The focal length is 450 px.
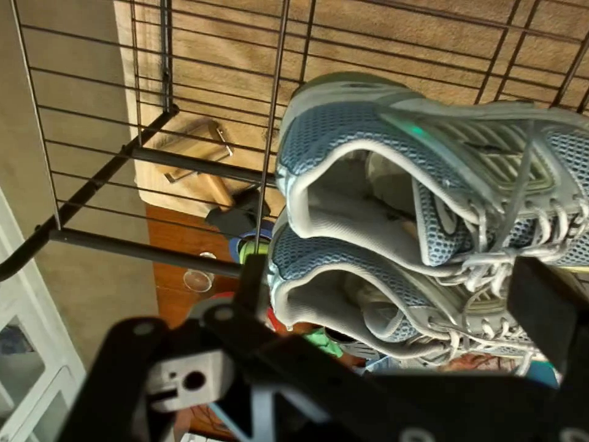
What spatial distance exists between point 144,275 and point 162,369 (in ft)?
6.674

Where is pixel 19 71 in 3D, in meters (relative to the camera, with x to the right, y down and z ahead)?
(-0.933, -0.509, 1.550)

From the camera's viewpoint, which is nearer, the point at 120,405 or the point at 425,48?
the point at 120,405

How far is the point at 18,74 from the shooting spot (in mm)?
1558

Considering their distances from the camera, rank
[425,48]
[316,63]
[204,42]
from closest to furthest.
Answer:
1. [425,48]
2. [316,63]
3. [204,42]

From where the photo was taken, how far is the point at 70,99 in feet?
5.186

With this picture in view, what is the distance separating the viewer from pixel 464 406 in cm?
8.6

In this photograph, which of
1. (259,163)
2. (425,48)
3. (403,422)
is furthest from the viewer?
(259,163)

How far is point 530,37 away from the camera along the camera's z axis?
0.437 metres

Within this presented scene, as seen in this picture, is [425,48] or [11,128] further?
[11,128]

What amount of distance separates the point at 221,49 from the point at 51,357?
7.374ft

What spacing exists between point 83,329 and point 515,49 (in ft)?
7.981

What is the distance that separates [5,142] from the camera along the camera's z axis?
5.694 feet

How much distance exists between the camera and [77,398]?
8.7 centimetres

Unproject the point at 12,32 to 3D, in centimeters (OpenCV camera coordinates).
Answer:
(-90.8, -60.9, 147.0)

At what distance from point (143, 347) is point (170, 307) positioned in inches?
34.98

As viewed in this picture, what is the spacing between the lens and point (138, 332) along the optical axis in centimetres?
10.6

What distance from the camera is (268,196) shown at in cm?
73.2

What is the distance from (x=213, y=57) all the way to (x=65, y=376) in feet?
7.827

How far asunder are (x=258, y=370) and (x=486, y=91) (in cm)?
47.5

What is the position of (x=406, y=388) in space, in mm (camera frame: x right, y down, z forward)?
(23, 34, 91)

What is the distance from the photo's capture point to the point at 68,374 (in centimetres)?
246.0

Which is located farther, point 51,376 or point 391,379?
point 51,376
